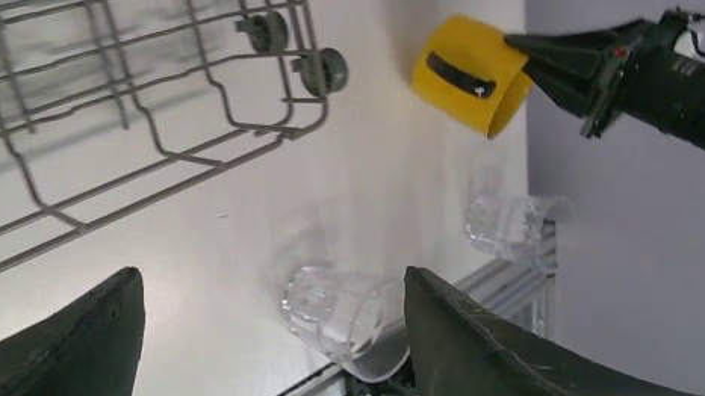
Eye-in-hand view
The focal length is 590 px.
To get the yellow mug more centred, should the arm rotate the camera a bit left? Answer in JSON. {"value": "no"}
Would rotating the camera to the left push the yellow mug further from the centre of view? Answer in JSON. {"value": "yes"}
